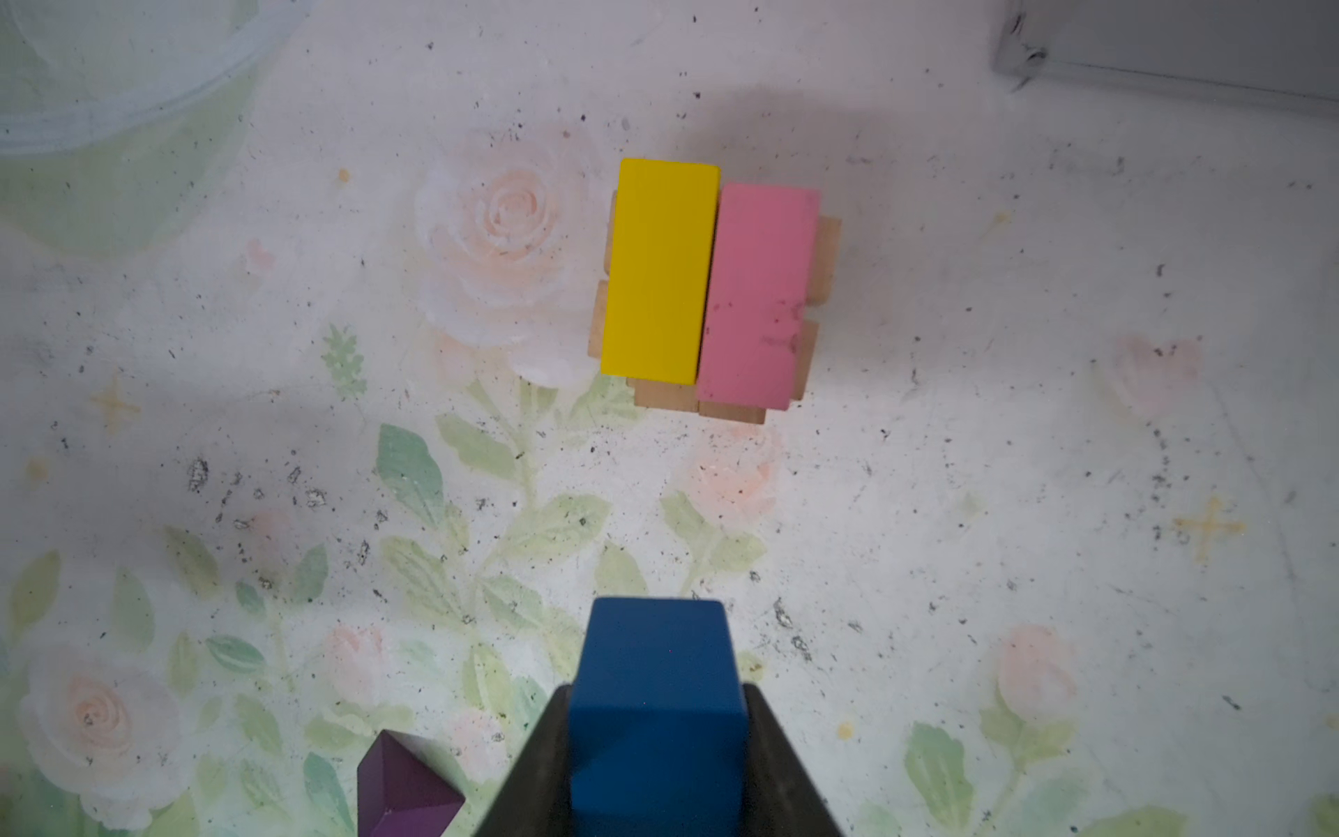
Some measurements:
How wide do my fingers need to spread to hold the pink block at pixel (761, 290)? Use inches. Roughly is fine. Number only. 1
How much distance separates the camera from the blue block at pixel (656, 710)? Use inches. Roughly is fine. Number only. 3
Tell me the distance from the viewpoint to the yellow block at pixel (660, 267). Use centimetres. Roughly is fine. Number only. 14
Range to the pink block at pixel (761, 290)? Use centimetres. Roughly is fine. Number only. 14
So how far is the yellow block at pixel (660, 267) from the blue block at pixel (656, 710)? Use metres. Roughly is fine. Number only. 0.11
